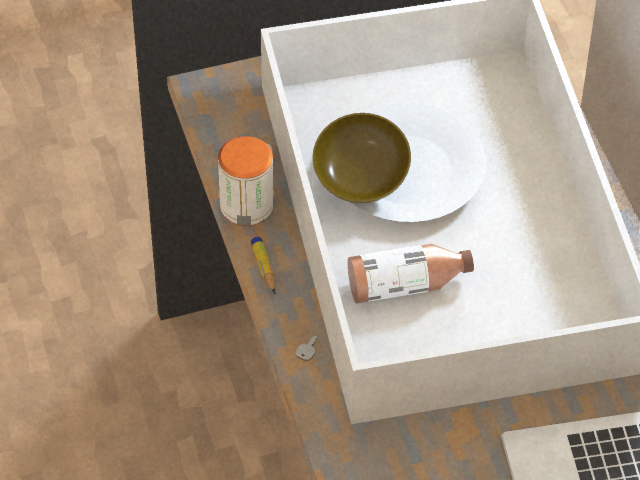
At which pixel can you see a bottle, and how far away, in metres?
[405, 271], 2.952 metres

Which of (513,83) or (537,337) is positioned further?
(513,83)

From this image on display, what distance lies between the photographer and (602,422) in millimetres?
2862

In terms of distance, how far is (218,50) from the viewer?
3464 mm

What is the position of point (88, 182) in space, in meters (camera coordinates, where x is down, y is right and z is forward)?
(-0.107, -0.431, 4.153)

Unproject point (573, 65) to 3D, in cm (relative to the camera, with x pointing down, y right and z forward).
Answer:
(-34.0, 49.4, 434.5)

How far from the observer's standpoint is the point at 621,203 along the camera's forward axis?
310.4 centimetres

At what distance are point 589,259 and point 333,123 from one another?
39.9 cm

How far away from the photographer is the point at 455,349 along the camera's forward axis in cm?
279.9

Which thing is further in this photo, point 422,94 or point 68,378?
point 68,378

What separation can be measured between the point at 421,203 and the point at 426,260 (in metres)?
0.15

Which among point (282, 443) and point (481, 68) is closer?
point (481, 68)

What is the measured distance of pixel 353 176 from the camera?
121.75 inches

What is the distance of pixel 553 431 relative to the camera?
2853 millimetres

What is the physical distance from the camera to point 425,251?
9.729ft

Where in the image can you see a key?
[306,350]

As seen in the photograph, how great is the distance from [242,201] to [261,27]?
50.8cm

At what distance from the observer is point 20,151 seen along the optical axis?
419.9 cm

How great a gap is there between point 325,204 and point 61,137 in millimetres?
1239
